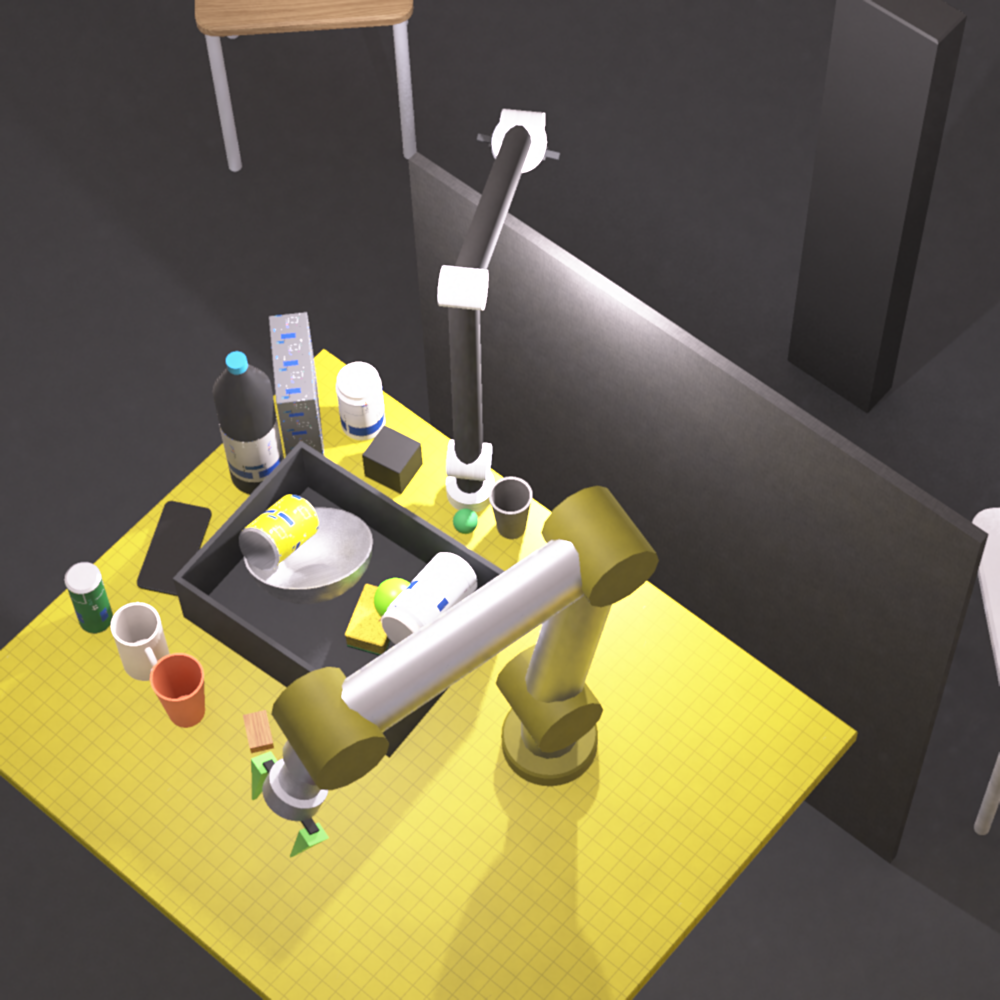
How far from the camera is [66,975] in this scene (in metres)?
4.473

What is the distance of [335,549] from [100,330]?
1.554m

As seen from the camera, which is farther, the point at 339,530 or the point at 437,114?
the point at 437,114

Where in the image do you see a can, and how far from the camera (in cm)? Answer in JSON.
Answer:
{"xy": [89, 597], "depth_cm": 370.2}

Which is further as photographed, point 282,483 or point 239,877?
point 282,483

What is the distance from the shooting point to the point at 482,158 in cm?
542.1

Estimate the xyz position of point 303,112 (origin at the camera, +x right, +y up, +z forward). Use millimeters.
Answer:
(-432, 852, 5499)

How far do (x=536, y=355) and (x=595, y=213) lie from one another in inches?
50.69

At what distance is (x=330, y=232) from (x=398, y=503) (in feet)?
5.487

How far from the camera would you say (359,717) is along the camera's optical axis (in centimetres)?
318.2

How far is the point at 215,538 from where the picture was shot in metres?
3.744

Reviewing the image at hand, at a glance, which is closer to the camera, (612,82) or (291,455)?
(291,455)

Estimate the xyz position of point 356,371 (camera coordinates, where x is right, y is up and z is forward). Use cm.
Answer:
(-22.3, 20.0, 388.6)

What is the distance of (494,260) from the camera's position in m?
3.984

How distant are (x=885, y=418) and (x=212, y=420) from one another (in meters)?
1.363

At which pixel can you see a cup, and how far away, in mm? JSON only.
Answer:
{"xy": [511, 506], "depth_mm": 3874}

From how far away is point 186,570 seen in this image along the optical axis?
371.6 cm

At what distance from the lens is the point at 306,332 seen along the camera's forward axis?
3.836 meters

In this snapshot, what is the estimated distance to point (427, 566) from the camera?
3.691m
